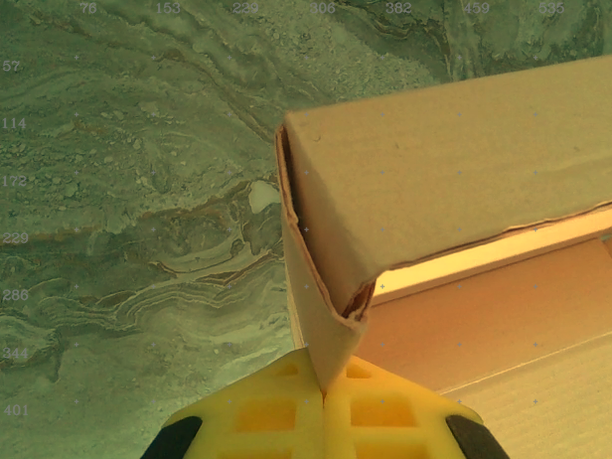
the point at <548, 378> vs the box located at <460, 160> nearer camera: The box located at <460, 160>
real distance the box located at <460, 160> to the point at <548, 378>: 124 mm
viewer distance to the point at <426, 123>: 70 mm
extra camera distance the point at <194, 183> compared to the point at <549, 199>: 149 mm
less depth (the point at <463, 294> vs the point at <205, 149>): The point at <463, 294>
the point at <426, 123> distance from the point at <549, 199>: 24 mm
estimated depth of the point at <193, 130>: 215 mm
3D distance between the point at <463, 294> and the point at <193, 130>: 160 mm
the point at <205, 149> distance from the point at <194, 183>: 20 mm
